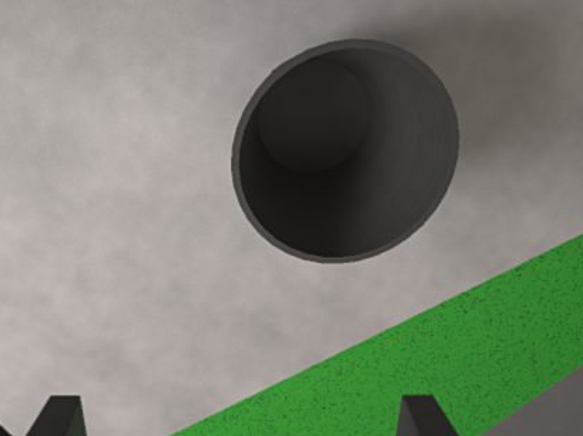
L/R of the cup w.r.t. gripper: right
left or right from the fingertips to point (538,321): right
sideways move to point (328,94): right 4.4 cm
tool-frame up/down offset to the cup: up 0.9 cm
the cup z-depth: 29.0 cm
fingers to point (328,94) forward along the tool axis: 19.6 cm
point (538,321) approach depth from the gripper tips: 21.0 cm
